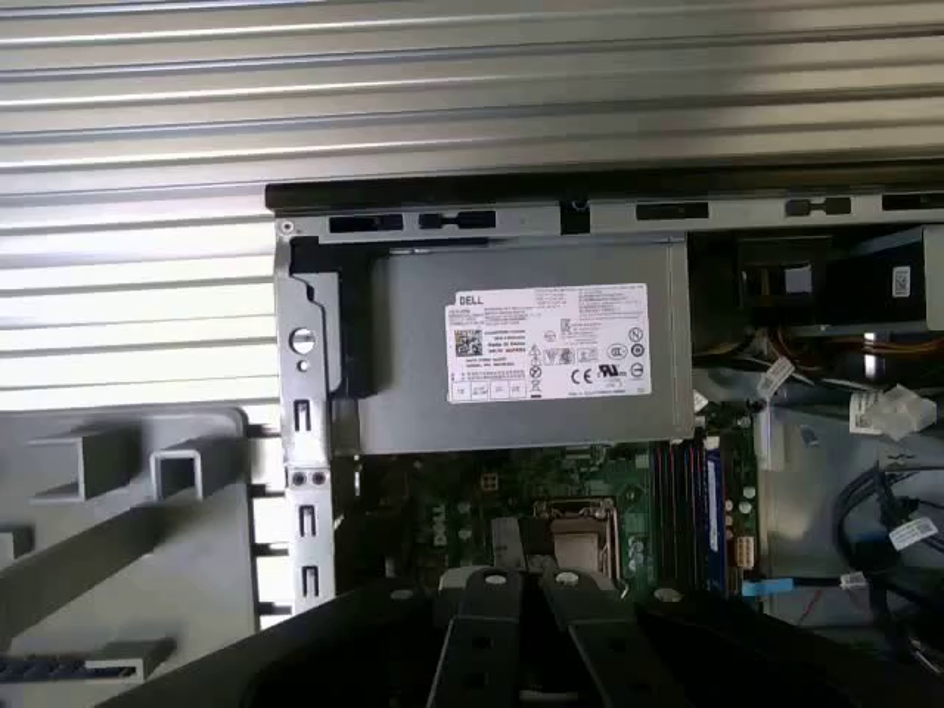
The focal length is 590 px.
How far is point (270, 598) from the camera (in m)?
0.383
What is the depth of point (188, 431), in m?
0.378
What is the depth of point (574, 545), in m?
0.364
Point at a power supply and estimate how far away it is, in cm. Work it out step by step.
Position in the image: (516, 370)
Opposite edges: (373, 351), (687, 335)
Size in pixels = sqrt((687 - 373)^2 + (351 - 335)^2) = 314 px
Real size: about 12.1 cm
Depth = focal length * real size / size in pixels = 590 * 12.1 / 314 = 22.7 cm
